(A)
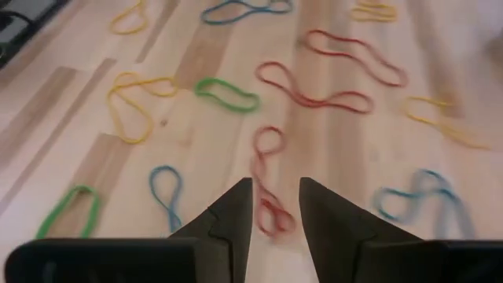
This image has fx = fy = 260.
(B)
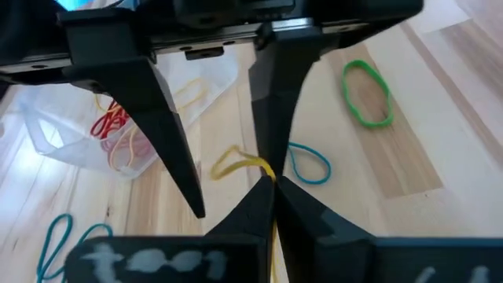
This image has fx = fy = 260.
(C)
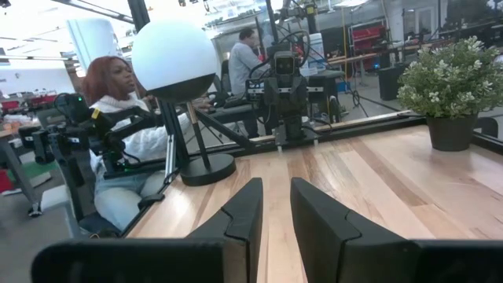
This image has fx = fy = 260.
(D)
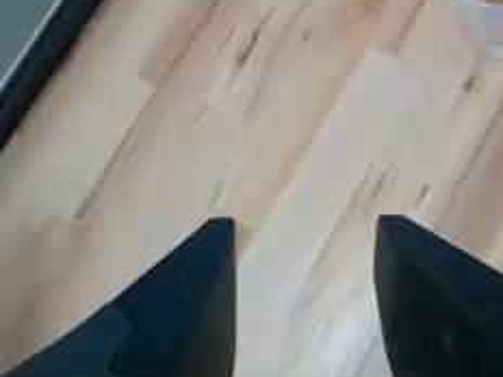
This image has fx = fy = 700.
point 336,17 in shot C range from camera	440 cm
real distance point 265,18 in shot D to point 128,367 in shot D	47 cm
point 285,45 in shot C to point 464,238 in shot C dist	51 cm
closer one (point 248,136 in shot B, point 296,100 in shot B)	Point 296,100 in shot B
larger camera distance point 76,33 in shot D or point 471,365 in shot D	Point 76,33 in shot D
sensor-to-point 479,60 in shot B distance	20 cm
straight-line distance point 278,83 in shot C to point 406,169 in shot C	33 cm
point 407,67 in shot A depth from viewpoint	34 cm
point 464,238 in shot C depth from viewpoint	32 cm
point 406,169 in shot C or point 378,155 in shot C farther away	Point 378,155 in shot C
